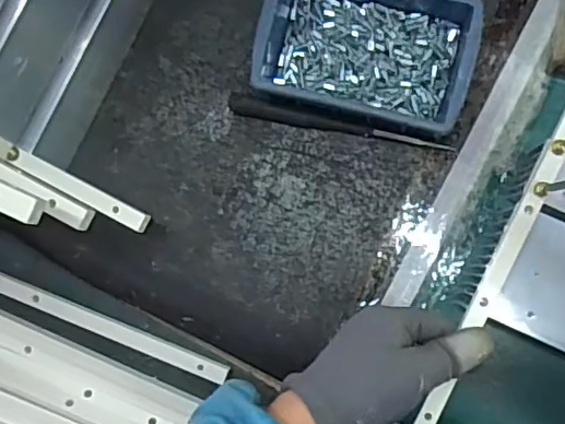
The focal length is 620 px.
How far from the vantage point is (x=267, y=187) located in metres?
0.475

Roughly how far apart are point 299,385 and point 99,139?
10.17 inches

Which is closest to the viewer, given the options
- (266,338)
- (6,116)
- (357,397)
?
(357,397)

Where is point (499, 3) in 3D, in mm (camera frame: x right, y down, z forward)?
(163, -156, 462)

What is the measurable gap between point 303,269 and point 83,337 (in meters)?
0.176

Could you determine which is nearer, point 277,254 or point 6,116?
point 6,116

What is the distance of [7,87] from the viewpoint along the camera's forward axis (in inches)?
15.94

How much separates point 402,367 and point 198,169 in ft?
0.735

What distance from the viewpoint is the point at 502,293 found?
386 mm

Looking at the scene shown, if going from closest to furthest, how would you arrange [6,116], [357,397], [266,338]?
[357,397]
[6,116]
[266,338]

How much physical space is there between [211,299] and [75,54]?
20.0 centimetres

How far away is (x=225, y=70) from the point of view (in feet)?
1.591

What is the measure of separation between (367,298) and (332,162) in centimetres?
10.6

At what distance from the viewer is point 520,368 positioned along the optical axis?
0.442m

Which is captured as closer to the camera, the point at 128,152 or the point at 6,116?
the point at 6,116

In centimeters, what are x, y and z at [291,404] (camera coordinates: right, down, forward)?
(0.5, 11.0, 35.1)

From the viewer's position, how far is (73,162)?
0.496 metres

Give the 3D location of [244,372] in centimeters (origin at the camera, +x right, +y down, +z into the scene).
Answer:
(-2.9, 12.1, 46.8)

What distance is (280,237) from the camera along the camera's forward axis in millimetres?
472

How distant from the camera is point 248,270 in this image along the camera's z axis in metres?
0.473

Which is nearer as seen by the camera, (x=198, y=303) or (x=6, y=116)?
(x=6, y=116)

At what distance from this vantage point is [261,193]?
1.560ft

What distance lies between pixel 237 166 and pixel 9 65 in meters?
0.164
